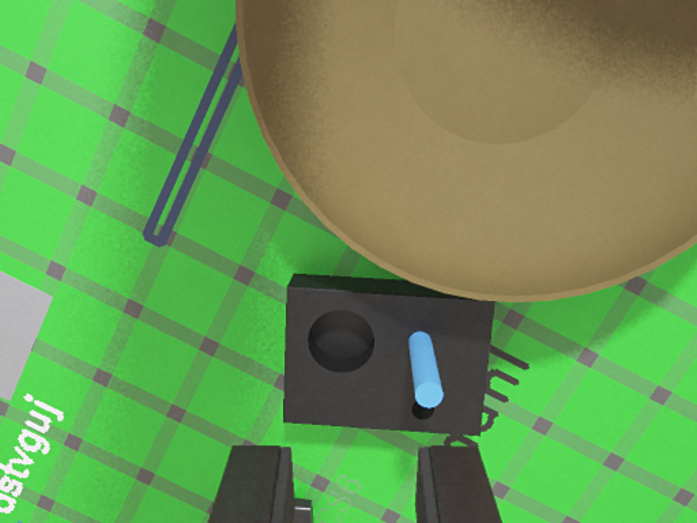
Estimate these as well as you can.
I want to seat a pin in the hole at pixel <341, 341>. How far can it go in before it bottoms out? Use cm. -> 1.3 cm
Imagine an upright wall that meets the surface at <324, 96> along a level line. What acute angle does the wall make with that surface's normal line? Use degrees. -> 32°
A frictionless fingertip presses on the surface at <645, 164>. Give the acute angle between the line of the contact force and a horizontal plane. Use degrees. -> 58°
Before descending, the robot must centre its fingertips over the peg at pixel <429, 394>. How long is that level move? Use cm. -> 2.2 cm
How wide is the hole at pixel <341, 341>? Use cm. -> 2.3 cm
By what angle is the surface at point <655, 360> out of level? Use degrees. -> 0°
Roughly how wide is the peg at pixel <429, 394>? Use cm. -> 0.8 cm
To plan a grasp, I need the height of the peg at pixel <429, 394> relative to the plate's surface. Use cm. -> 4.1 cm
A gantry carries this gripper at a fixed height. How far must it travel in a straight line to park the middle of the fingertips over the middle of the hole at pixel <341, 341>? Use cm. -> 1.4 cm
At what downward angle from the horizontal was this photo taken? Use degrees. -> 76°
